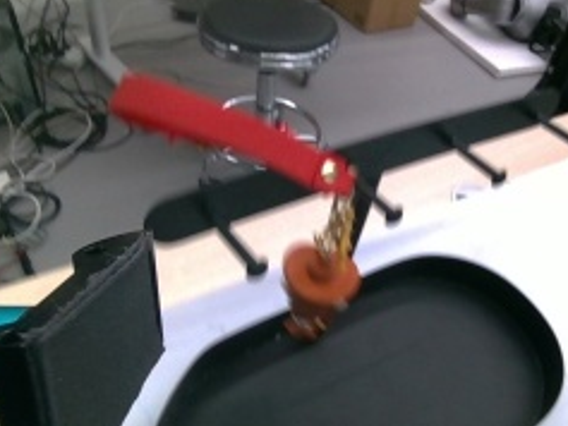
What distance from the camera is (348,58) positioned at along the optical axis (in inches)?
81.29

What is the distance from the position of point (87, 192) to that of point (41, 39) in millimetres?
702

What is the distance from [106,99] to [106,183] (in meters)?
0.388

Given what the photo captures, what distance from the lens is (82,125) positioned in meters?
1.572

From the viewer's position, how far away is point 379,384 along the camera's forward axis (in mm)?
362

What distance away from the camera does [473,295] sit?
1.388ft

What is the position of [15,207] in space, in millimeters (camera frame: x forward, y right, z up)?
(1317, -652, 13)

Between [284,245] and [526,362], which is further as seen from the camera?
[284,245]

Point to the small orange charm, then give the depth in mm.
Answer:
(317, 288), 269 mm

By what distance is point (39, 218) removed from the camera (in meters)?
1.287

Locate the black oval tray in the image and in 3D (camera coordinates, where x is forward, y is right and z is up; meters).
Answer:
(485, 424), at (0.346, 0.140, -0.147)

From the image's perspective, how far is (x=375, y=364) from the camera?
37.3 centimetres

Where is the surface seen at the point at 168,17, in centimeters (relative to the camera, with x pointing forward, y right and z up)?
(215.2, -45.6, 78.2)

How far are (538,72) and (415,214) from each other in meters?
1.960

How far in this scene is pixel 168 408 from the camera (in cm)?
31.5

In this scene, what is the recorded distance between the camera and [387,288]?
1.367 feet

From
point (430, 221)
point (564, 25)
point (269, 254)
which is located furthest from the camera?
point (564, 25)

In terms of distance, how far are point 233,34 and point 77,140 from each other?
25.56 inches

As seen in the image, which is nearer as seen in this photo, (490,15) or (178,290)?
(178,290)
